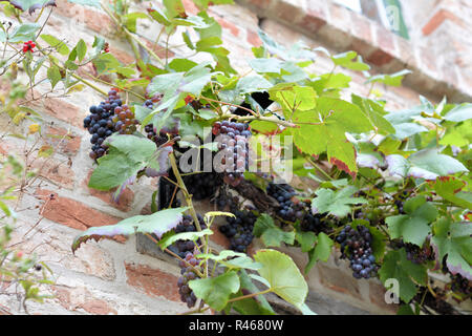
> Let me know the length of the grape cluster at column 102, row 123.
0.13 metres
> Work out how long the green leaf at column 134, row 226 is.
0.19 metres
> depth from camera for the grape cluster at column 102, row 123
1.43 metres
